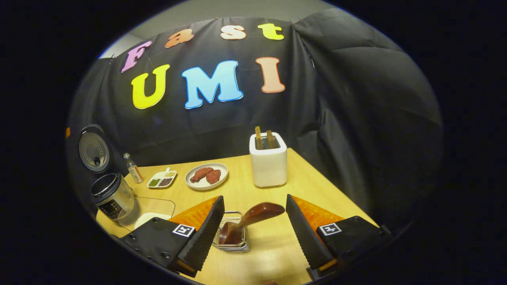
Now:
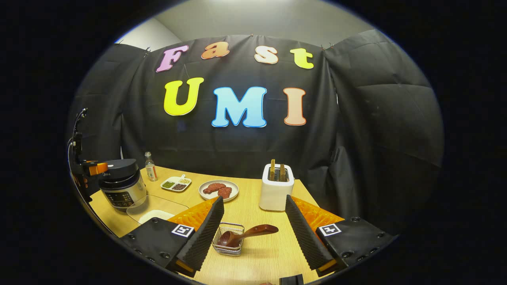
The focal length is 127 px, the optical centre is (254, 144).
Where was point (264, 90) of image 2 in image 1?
[235, 63]
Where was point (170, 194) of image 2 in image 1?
[158, 191]
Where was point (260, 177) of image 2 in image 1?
[247, 151]
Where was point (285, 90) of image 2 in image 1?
[257, 60]
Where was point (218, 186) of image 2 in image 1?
[205, 171]
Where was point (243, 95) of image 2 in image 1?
[213, 71]
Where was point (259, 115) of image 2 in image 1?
[234, 87]
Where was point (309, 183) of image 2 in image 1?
[301, 150]
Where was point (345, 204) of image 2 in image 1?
[344, 169]
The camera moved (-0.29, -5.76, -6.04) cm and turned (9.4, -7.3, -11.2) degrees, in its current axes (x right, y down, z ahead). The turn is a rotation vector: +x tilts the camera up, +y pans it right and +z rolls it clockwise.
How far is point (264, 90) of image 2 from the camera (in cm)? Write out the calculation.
In image 1: (235, 63)
Lens distortion: too large to triangulate
Depth ≈ 78.4 cm
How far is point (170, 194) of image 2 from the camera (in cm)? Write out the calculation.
In image 1: (158, 191)
Lens distortion: too large to triangulate
Depth ≈ 49.3 cm
